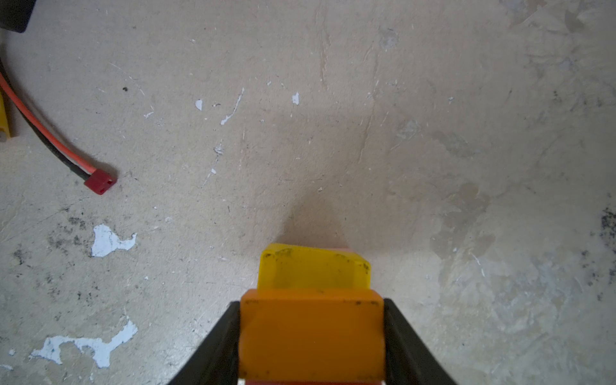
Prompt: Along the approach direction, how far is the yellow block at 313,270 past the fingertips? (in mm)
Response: 27 mm

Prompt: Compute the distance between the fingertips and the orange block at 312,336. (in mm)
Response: 14 mm

